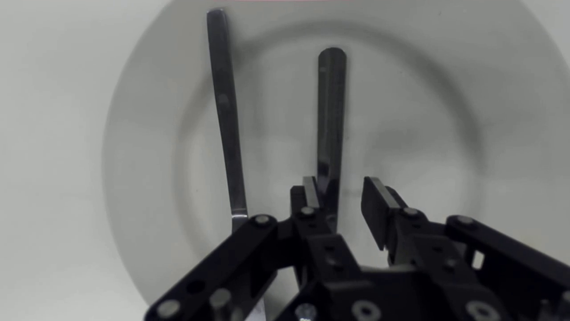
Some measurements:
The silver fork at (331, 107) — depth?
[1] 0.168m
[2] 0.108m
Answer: 1
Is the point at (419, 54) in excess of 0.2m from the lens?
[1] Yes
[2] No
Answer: 2
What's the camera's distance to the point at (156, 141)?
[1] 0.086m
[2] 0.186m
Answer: 2
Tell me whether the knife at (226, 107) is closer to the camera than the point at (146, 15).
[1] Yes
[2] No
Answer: 1
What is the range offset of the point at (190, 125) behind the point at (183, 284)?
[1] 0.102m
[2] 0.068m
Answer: 1
